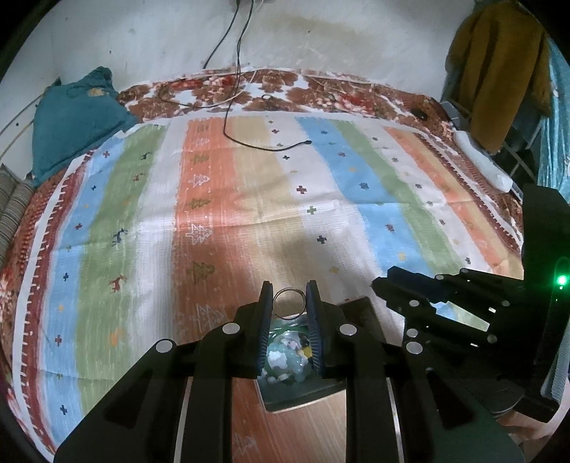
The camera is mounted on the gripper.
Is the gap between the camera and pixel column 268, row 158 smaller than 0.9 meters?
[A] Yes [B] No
[A]
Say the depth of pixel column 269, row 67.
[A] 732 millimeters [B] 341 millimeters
[A]
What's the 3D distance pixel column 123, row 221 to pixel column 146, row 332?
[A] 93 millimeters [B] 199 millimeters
[B]
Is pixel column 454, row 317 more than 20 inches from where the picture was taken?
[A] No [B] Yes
[A]
